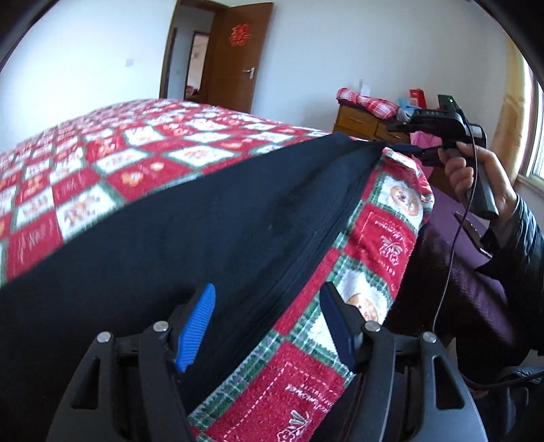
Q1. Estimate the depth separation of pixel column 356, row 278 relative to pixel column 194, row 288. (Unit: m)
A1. Roughly 0.038m

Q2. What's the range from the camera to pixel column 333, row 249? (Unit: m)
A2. Roughly 0.191m

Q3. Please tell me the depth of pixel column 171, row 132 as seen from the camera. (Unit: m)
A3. Roughly 0.419m

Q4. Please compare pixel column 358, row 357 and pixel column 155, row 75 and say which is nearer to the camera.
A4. Pixel column 358, row 357

